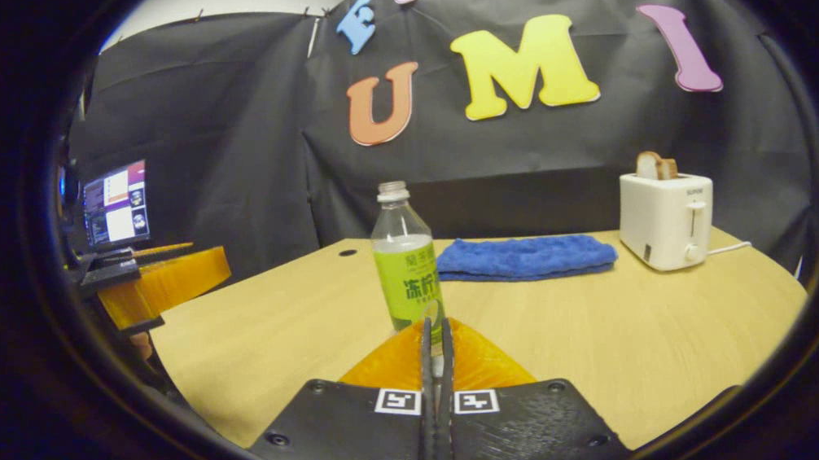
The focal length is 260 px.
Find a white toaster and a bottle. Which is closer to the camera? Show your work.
White toaster: at (655, 240), depth ~ 30.3 cm
Bottle: at (402, 238), depth ~ 23.0 cm
Compare the depths: 23.0 < 30.3
Closer: bottle
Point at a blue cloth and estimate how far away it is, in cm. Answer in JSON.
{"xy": [540, 258], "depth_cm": 44.4}
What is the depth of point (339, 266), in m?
0.61
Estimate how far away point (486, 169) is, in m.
0.65
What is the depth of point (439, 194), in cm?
71.7
